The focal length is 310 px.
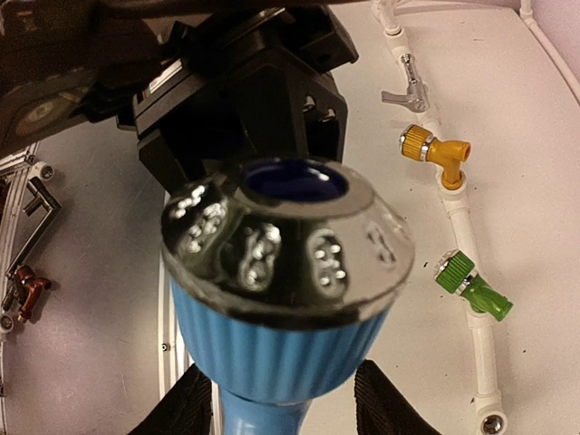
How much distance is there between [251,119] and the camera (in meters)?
0.10

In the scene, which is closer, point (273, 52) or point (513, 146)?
point (273, 52)

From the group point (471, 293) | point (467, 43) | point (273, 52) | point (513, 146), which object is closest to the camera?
point (273, 52)

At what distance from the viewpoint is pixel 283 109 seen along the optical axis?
92mm

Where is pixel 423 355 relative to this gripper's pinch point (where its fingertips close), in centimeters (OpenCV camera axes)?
(17.1, 11.8, 23.9)

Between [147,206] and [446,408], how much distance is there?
1.697 feet

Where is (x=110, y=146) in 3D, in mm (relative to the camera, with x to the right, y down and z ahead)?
(-335, -140, 533)

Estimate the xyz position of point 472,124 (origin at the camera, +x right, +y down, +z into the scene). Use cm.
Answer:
(30.8, -15.2, 42.9)

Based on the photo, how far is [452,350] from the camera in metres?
0.33

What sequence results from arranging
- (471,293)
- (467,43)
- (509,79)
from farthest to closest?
1. (467,43)
2. (509,79)
3. (471,293)

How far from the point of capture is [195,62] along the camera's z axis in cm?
9.8

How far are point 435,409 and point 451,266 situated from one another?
200mm

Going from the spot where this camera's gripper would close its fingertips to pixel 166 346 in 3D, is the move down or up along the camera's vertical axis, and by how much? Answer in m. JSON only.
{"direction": "down", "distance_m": 0.121}

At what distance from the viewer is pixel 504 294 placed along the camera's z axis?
336mm

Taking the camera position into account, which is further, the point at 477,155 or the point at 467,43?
the point at 467,43

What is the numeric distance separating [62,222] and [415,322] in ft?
2.02

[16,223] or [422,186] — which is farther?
[16,223]

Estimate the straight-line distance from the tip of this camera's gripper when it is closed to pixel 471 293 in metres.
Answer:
0.23

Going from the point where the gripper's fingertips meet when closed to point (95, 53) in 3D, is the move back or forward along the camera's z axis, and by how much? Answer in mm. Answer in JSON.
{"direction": "back", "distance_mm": 45}

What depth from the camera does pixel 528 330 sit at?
0.31 metres

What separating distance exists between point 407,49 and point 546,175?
12.77 inches

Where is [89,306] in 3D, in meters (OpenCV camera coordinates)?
(-0.312, 0.143, 0.424)

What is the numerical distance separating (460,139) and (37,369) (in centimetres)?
82.5

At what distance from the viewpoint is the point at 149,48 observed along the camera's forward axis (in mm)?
64

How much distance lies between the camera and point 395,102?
37.0 cm

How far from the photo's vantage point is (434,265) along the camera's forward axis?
0.37 m

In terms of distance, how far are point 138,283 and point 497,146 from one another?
23.38 inches
